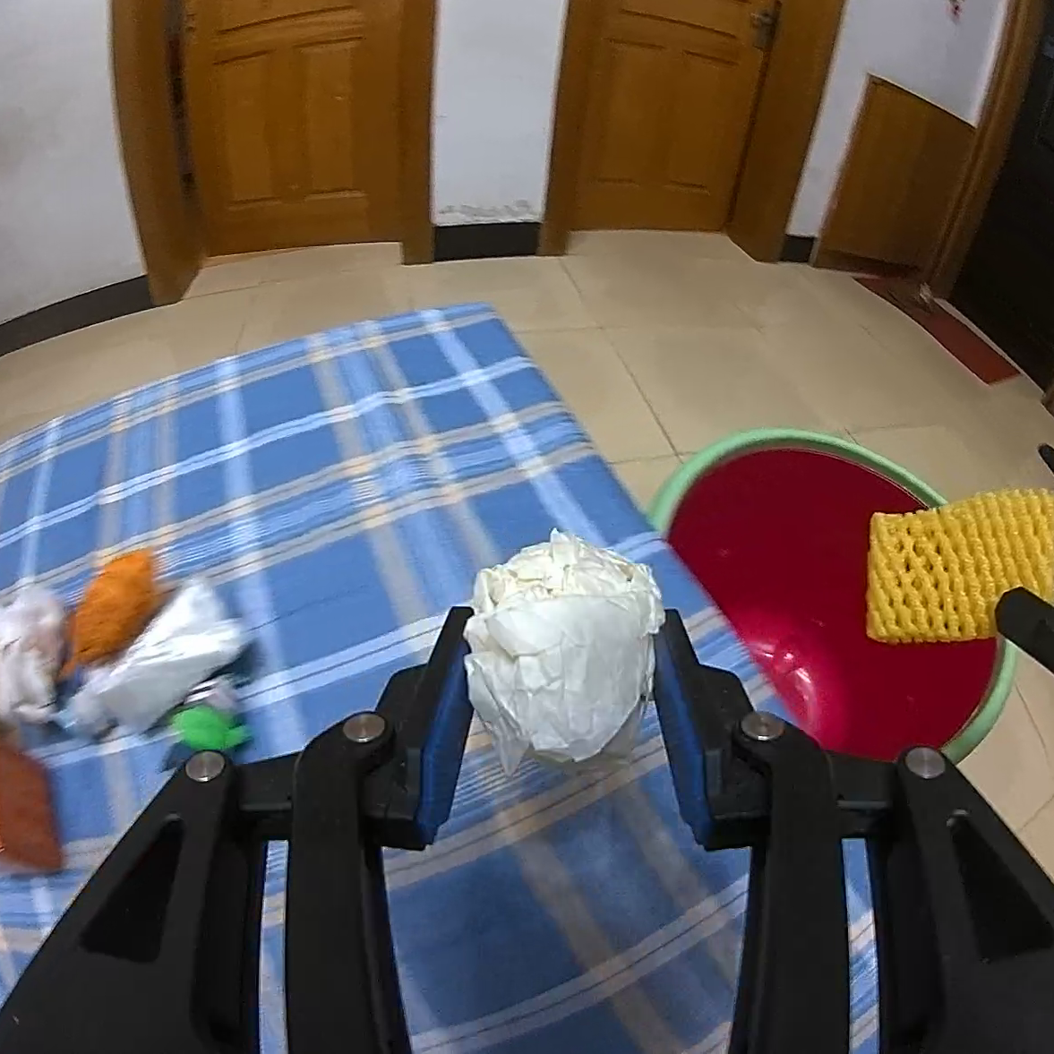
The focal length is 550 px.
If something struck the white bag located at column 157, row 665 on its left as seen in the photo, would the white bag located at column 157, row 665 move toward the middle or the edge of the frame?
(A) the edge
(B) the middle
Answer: (B) the middle
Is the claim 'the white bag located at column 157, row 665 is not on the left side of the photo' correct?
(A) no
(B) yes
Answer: (A) no
